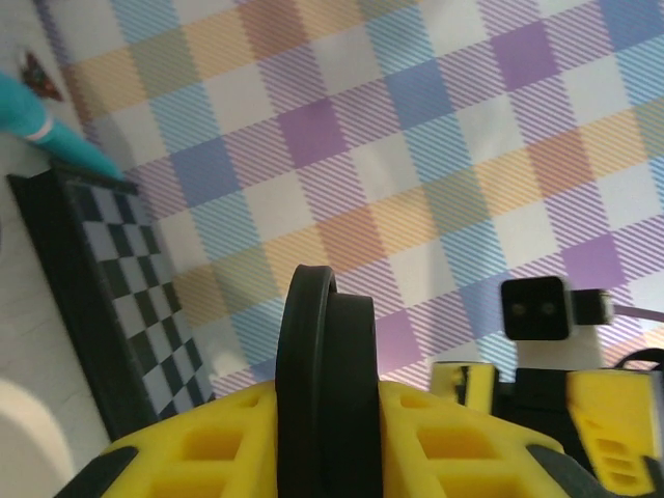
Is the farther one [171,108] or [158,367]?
[171,108]

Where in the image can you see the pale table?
(16,291)

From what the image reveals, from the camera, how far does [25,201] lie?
363 millimetres

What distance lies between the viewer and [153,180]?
62.0 centimetres

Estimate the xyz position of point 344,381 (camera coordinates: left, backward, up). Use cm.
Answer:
(-0.4, -8.6, -2.8)

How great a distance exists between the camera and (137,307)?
0.425 m

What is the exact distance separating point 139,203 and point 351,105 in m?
0.340

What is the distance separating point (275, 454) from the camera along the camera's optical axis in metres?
0.079

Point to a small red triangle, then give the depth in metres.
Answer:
(36,71), 0.460 metres

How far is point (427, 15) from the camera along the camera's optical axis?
621 mm

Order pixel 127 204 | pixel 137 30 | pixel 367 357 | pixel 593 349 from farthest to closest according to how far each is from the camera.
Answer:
pixel 137 30, pixel 127 204, pixel 593 349, pixel 367 357

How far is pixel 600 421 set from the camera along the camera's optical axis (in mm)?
163

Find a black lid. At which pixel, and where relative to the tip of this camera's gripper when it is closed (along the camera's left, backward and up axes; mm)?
[322, 353], offset (2, 8, 14)

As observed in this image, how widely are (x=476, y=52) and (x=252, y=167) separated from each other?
0.389 m

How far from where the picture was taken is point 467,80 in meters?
0.627

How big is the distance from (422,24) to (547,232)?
379mm

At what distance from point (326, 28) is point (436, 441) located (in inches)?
26.15

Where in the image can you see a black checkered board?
(125, 301)

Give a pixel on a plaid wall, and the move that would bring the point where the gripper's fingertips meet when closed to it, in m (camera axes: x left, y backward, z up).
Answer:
[415,125], offset (-0.138, -0.537, 0.229)

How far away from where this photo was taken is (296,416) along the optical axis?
0.079 metres

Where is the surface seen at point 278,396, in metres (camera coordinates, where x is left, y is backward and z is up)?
(0.009, -0.081, -0.029)

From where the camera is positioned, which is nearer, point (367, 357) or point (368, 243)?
point (367, 357)
